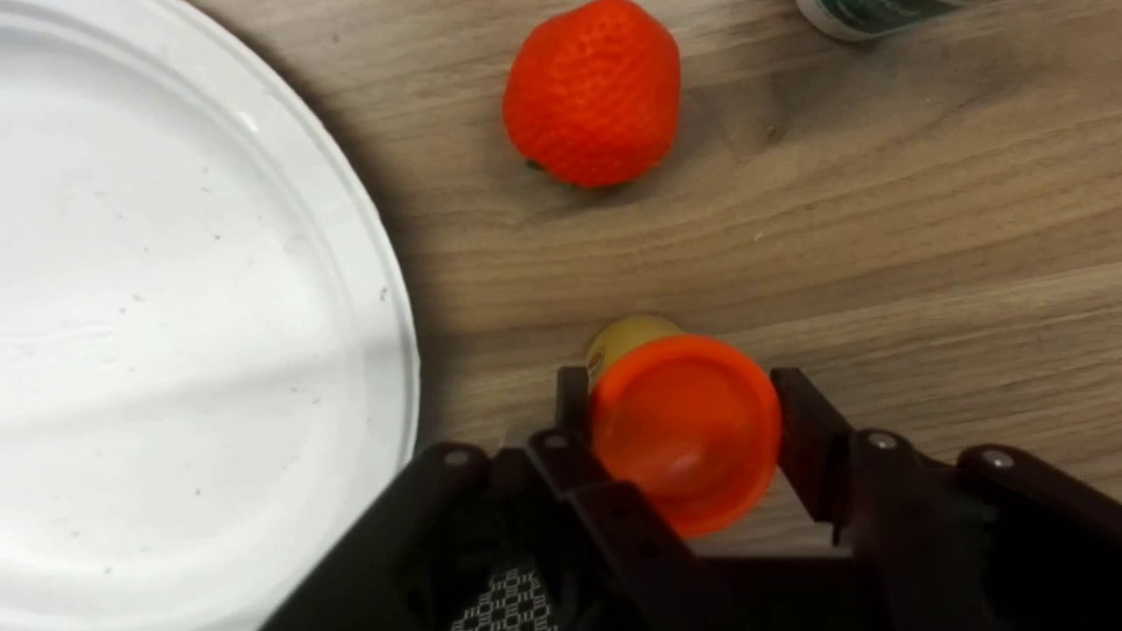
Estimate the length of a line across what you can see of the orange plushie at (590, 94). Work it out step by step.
Physical size ≈ 4.3 cm
Opposite edges: (503, 94), (679, 94)
Size in pixels = 679 − 503 = 176 px
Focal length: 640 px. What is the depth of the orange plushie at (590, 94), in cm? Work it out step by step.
Depth = focal length × physical size ÷ size in pixels = 640 × 4.3 ÷ 176 = 15.6 cm
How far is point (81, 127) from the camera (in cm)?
18.0
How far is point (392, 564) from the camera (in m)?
0.090
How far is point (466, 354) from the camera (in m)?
0.206
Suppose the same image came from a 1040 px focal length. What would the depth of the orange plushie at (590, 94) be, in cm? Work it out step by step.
Depth = focal length × physical size ÷ size in pixels = 1040 × 4.3 ÷ 176 = 25.4 cm
